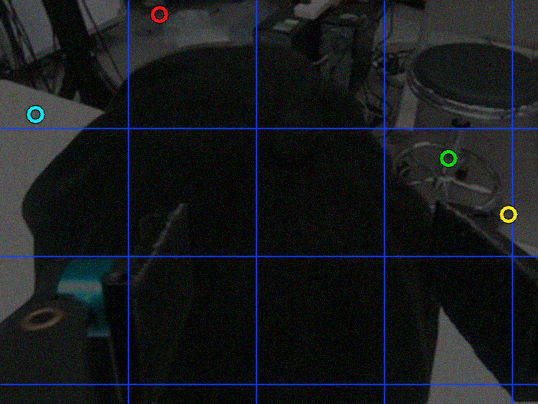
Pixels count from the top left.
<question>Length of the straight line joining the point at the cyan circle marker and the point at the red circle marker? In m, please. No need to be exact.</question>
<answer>About 2.3 m, straight-line.</answer>
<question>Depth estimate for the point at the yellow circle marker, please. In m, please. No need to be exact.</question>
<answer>About 1.3 m.</answer>
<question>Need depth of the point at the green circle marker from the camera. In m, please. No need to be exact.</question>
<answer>About 1.2 m.</answer>
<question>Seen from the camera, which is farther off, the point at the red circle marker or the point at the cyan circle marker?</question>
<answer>The point at the red circle marker is the farther one.</answer>
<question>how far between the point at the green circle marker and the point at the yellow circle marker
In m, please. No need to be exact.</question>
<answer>My estimate is 0.3 m.</answer>
